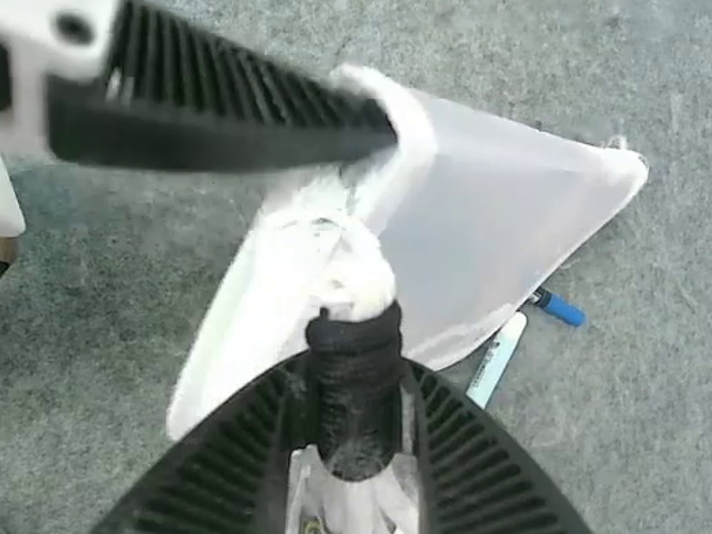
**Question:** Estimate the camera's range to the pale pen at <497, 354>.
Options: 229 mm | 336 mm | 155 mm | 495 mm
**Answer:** 336 mm

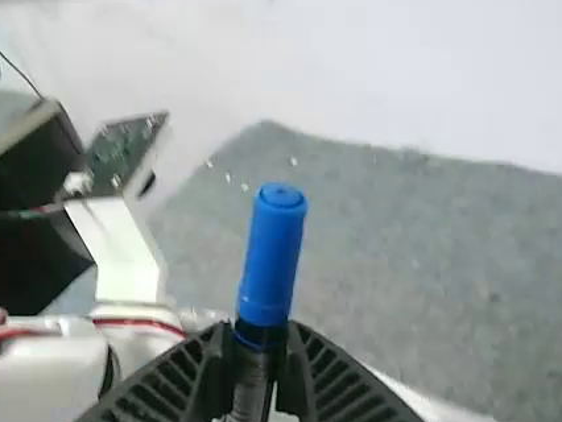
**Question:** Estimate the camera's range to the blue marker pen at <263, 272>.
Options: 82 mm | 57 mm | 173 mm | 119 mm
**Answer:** 119 mm

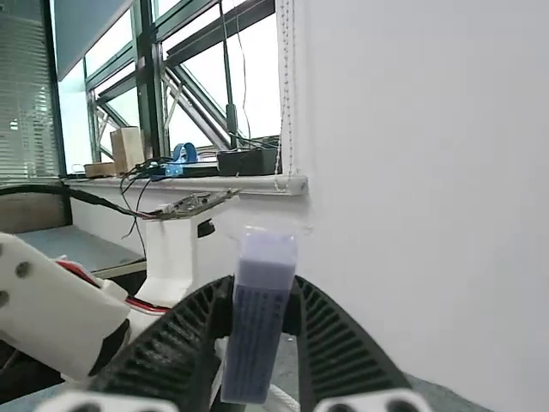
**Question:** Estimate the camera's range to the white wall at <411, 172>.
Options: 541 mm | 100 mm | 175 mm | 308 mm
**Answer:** 541 mm

